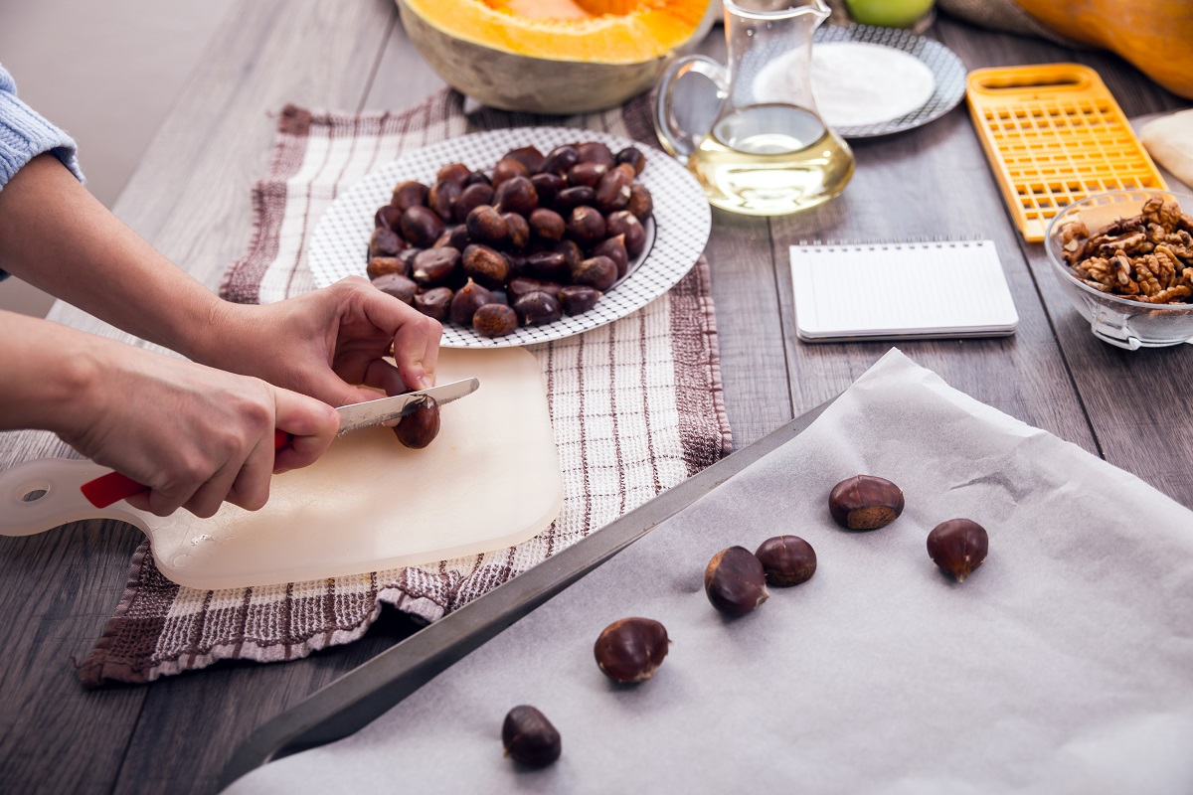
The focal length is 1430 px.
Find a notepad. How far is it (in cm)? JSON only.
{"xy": [901, 291], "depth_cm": 88.4}
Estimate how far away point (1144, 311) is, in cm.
80.3
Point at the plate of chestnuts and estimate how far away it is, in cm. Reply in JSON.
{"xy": [517, 232], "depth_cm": 89.9}
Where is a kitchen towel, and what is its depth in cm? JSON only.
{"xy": [566, 368], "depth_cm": 86.5}
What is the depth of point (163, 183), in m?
1.05
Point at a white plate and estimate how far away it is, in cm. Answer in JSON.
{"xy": [484, 153], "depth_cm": 101.3}
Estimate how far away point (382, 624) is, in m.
0.72
